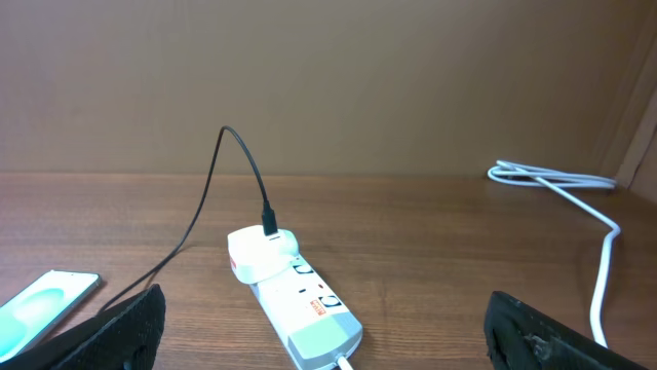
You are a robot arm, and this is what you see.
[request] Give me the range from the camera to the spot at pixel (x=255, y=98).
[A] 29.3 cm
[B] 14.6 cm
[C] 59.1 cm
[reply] C
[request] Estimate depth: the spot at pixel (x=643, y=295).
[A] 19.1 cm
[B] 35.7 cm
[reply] B
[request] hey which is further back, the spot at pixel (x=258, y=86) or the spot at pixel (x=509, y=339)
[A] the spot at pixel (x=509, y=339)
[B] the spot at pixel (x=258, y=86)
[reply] B
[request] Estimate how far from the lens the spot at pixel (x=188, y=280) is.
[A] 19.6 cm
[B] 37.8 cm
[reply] B
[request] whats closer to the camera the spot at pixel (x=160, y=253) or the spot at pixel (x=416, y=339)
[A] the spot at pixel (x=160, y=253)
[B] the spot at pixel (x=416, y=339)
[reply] B
